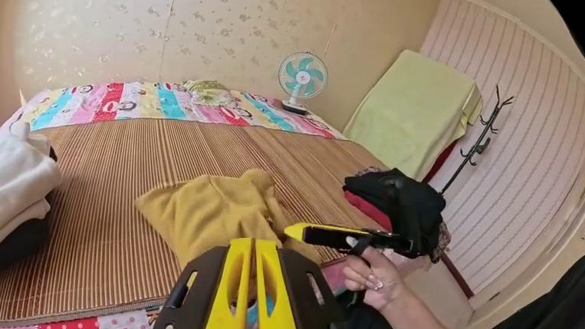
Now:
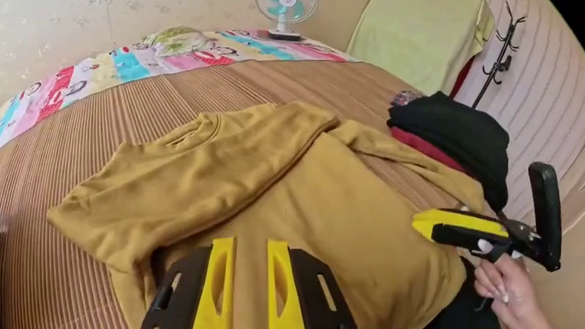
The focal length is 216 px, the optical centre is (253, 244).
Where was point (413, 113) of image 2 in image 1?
[363, 182]
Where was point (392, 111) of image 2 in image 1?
[348, 179]
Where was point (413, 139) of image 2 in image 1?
[358, 201]
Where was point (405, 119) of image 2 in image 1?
[356, 185]
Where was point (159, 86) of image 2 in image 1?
[192, 130]
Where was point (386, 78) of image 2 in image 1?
[363, 155]
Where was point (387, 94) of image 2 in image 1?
[356, 168]
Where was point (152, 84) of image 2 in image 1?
[188, 127]
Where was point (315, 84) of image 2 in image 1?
[300, 154]
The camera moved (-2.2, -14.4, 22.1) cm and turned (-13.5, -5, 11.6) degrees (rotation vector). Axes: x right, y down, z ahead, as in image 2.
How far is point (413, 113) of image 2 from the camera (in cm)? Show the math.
Same point in image 1: (363, 182)
Lens distortion: too large to triangulate
Estimated depth ~ 44.8 cm
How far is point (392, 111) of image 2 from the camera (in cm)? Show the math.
Same point in image 1: (348, 179)
Lens distortion: too large to triangulate
Estimated depth ~ 48.4 cm
